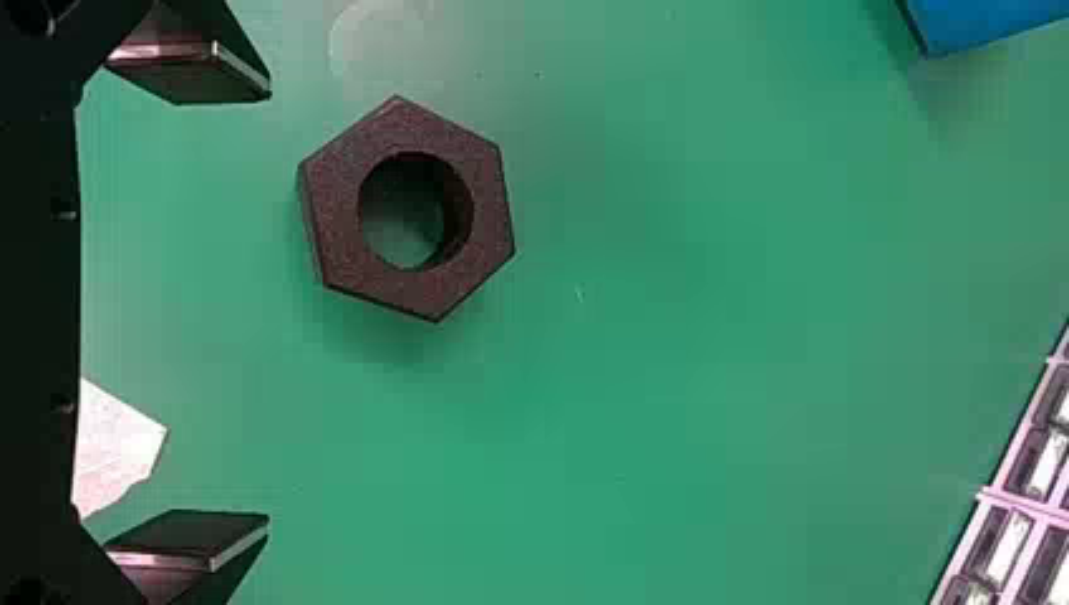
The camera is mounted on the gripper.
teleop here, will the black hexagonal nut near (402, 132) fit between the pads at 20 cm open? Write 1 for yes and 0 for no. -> 1
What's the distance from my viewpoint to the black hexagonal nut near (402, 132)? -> 23.4 cm.
